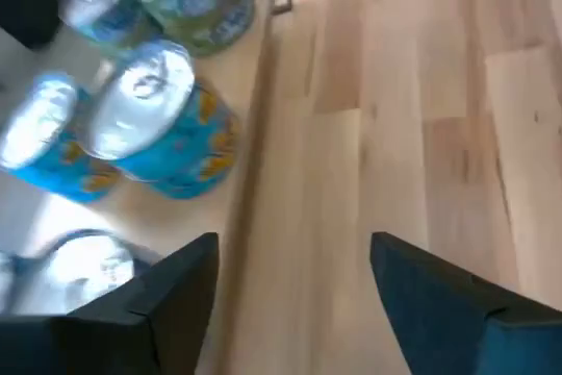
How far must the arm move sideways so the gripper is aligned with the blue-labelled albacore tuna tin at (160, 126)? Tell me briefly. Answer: I'd say 6.9 cm to the left.
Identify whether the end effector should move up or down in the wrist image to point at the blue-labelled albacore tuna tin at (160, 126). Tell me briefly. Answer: Up, toward the blue-labelled albacore tuna tin at (160, 126).
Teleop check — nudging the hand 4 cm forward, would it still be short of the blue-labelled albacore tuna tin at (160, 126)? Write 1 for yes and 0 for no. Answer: 1
